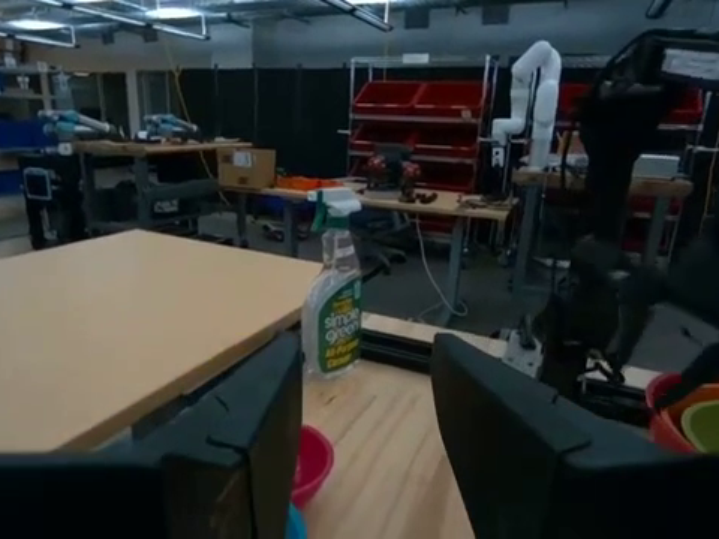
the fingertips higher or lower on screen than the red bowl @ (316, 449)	higher
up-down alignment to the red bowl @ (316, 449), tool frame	296mm down
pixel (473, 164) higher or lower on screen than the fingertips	higher
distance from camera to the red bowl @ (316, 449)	514mm
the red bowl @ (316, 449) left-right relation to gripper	left
